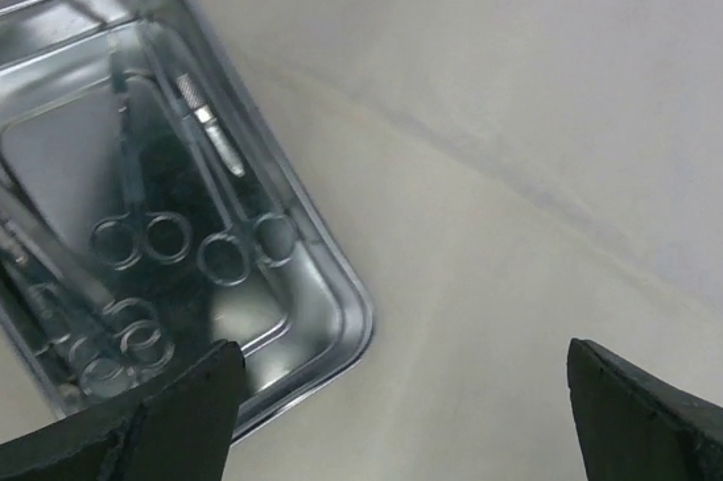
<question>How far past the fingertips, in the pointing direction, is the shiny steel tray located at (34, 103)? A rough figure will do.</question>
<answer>0.19 m</answer>
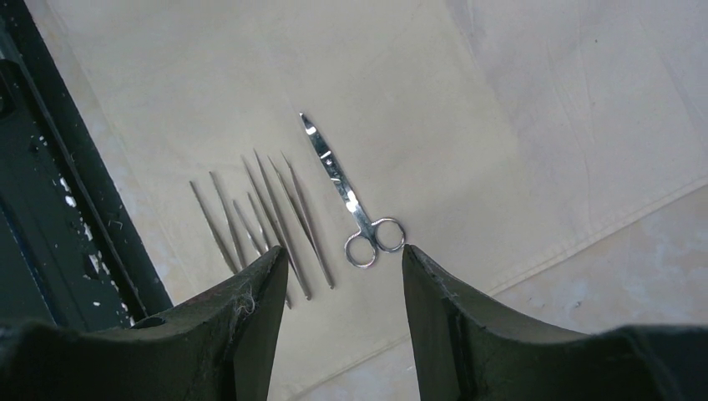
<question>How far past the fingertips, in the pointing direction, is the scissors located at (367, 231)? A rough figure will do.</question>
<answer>0.09 m</answer>
